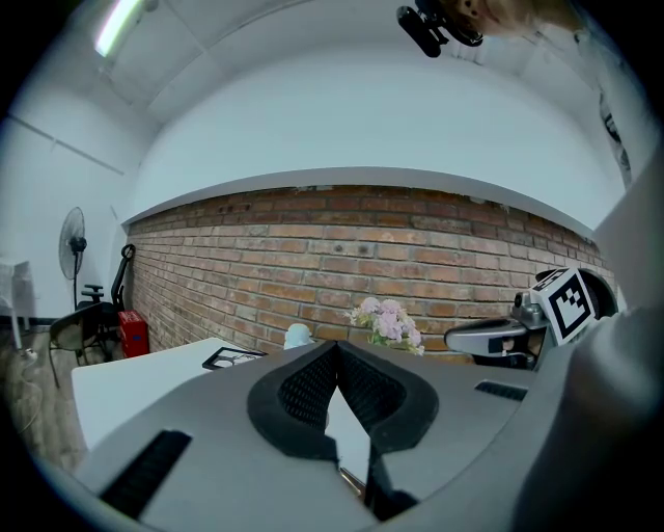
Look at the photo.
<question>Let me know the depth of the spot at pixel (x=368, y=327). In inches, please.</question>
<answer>About 19.4 inches</answer>
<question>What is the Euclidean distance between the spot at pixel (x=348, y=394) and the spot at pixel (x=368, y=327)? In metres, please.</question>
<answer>About 0.432 metres</answer>
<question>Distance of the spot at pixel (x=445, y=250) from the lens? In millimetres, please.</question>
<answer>About 472 millimetres</answer>
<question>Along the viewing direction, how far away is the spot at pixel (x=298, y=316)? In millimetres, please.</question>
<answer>About 544 millimetres</answer>
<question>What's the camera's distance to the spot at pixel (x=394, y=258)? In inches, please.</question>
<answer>About 19.9 inches</answer>
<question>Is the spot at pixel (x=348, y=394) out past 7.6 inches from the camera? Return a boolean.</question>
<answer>False</answer>
